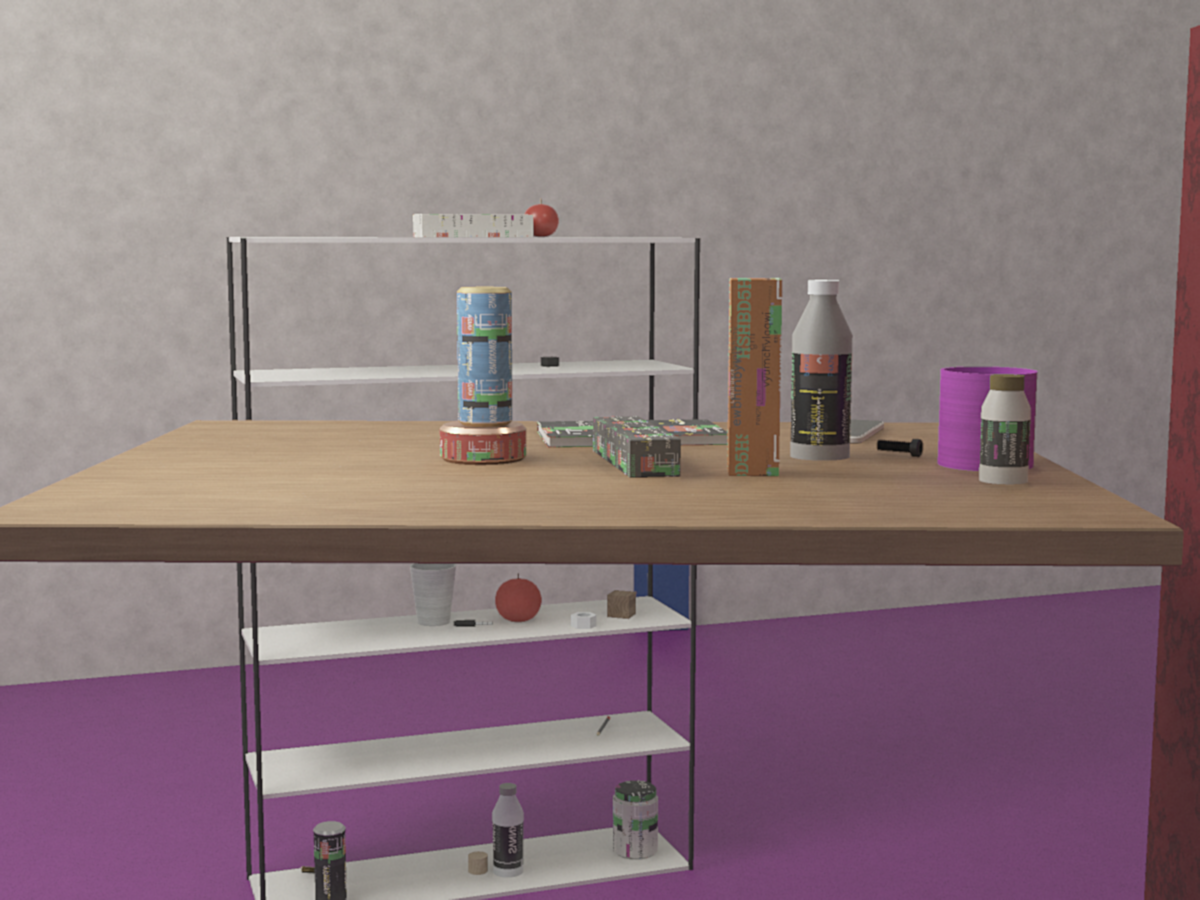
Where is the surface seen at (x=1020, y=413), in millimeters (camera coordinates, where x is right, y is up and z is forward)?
(373, 32, 1372)

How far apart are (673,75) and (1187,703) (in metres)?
2.855

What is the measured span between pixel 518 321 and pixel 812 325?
2743mm

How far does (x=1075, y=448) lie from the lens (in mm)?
4859

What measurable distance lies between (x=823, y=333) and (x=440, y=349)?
272.6cm

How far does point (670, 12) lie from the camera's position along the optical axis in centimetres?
423.5

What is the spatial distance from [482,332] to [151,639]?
2.796 m

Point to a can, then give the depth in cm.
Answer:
[484, 356], 148.3 cm

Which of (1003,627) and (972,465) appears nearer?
(972,465)

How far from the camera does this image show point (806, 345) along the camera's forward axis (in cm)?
151.2

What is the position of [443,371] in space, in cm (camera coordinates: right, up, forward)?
(-26.3, 13.2, 259.9)

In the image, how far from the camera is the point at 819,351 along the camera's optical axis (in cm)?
150.7

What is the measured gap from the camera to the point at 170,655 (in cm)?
402.2

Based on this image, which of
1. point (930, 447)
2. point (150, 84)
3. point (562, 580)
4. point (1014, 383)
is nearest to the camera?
point (1014, 383)

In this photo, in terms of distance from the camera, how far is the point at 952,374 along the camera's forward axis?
1.463 metres

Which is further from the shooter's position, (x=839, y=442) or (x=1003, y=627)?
(x=1003, y=627)

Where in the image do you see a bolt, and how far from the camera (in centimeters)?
(902, 447), 154.8 centimeters

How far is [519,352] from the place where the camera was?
4.222m

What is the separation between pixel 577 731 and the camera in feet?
9.252
